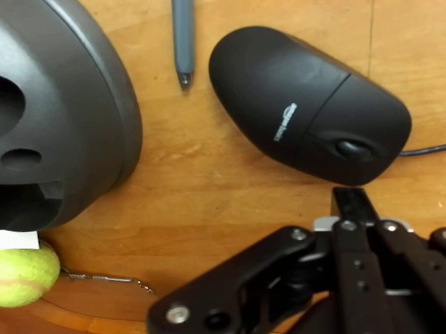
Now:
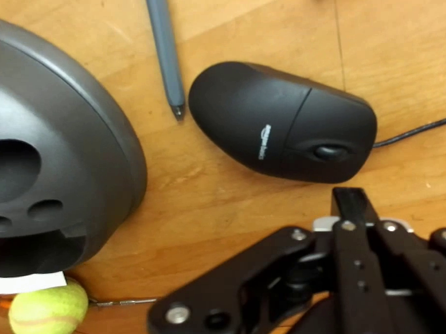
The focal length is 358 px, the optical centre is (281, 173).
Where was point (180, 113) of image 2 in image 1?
[186, 82]
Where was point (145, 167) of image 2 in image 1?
[140, 137]
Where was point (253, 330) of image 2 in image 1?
on the gripper
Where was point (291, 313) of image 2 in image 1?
on the gripper
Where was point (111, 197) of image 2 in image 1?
[97, 160]
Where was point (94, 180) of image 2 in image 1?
[80, 138]
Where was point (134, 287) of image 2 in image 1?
[110, 263]
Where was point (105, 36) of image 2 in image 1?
out of view
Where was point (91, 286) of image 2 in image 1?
[65, 254]
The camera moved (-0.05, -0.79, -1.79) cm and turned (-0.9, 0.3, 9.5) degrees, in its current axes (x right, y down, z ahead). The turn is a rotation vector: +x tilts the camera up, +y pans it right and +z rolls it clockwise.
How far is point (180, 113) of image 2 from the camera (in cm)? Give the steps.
Match in image 1: (186, 82)
Lens distortion: small
Without the rotation = (186, 82) rotated by (0.9, -0.3, -9.5) degrees = (169, 93)
Parallax in y = 93 − 113 = -20 px
Pixels from centre = 93 − 173 = -80 px
Depth = (focal length × move down − pixels from centre × move ahead) / parallax = (358 × (-0.79) − (-80) × (-1.79)) / (-20) = (-282.82 − 143.2) / (-20) = -426.02 / (-20) = 21.3 cm
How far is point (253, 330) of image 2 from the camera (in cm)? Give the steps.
Match in image 1: it moves with the camera, so can't triangulate
Estimated depth ≈ 9.8 cm
